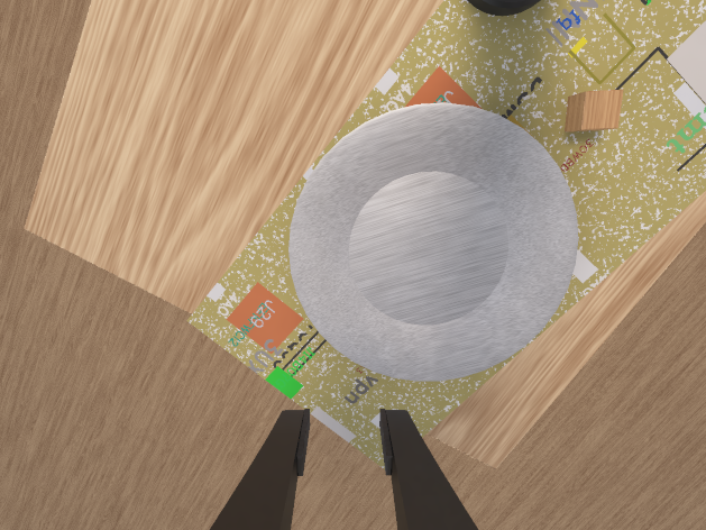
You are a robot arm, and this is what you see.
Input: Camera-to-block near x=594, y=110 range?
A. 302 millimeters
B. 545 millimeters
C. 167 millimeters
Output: A.
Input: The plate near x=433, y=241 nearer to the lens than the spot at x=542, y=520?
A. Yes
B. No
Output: A.
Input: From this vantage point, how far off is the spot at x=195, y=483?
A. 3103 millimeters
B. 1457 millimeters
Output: B.
